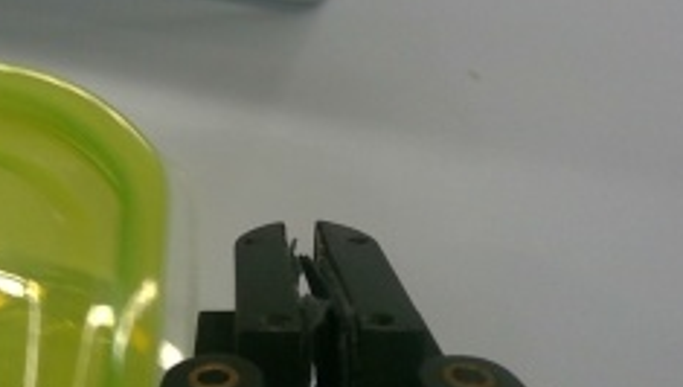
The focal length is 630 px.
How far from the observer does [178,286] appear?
0.160 metres

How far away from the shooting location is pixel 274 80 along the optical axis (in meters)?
0.196

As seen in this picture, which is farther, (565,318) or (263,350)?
(565,318)

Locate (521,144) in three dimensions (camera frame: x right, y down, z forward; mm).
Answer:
(48, -13, 183)

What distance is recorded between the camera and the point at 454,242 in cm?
16.7

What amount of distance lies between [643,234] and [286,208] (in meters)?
0.090

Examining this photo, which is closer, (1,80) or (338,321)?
(338,321)

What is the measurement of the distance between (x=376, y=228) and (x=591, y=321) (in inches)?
2.17

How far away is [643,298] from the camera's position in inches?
6.30

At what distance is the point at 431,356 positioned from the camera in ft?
0.252

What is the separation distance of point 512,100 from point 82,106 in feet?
0.402

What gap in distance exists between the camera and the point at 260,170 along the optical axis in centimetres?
17.9

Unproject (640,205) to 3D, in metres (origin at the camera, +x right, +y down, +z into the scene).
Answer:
(0.075, 0.003, 0.174)

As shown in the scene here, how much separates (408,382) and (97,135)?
12.9 centimetres

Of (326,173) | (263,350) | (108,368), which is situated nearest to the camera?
(263,350)

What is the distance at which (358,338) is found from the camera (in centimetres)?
7.5

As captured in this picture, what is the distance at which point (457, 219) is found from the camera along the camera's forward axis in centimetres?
17.1

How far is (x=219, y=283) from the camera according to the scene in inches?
6.32

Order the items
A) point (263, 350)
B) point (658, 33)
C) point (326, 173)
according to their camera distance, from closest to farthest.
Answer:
point (263, 350) < point (326, 173) < point (658, 33)

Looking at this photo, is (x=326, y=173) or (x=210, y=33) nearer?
(x=326, y=173)

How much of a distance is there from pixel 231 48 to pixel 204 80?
0.048ft

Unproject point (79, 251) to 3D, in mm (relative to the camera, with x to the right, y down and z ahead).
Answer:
(-70, 15, 161)

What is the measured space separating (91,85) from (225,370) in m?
0.152
